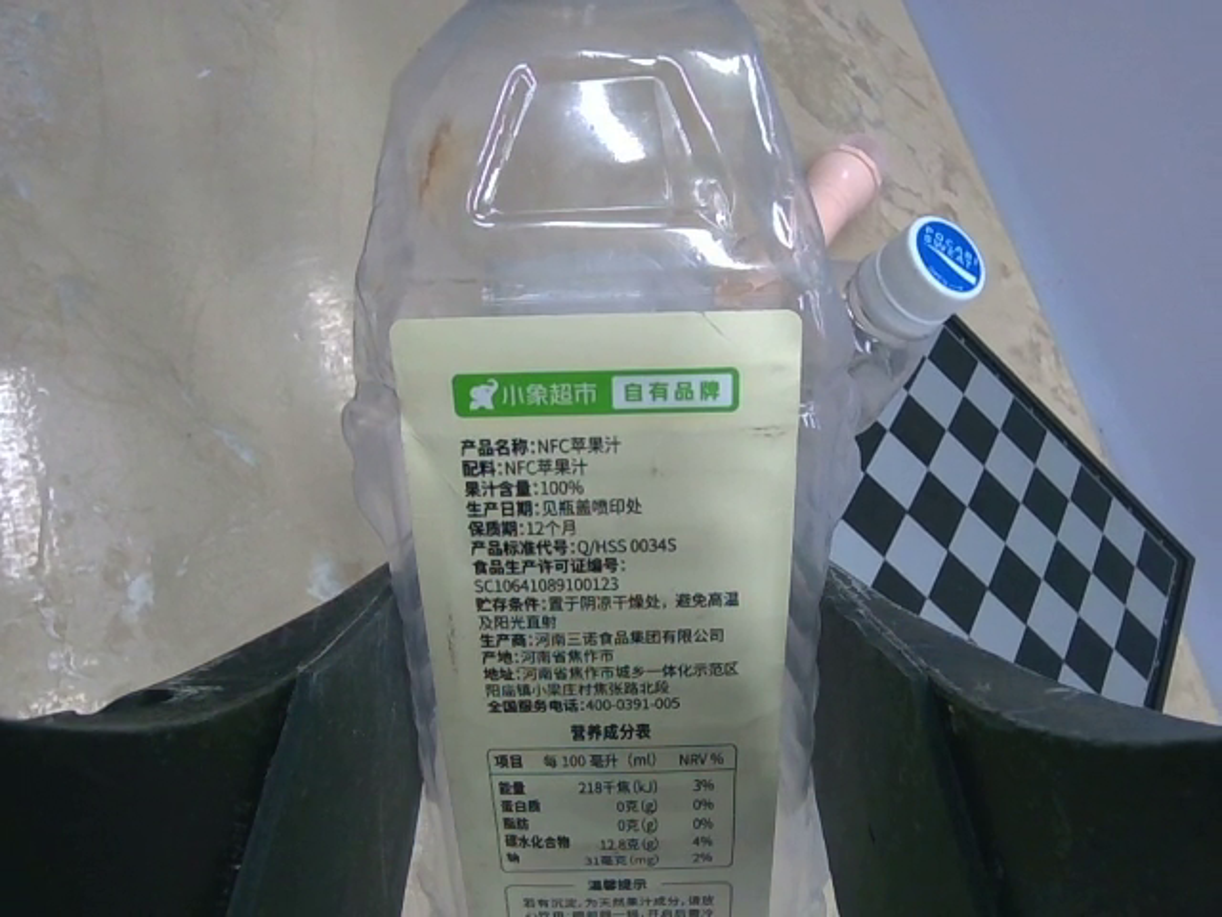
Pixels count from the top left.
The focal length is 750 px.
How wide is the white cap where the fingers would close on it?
38 millimeters.
